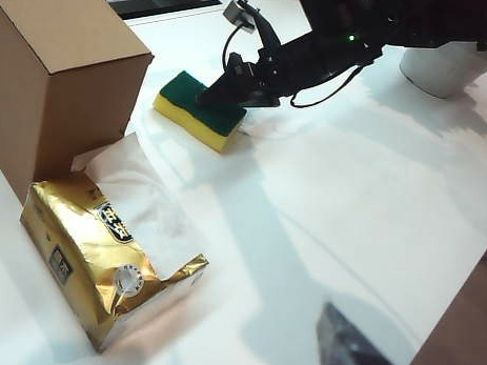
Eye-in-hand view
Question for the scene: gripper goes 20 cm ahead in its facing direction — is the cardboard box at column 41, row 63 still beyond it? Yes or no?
Yes
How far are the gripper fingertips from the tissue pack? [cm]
~27.7 cm
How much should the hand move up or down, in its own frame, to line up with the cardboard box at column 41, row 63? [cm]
Down 4.1 cm
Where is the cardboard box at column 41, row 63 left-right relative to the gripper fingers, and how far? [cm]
Left 8.8 cm
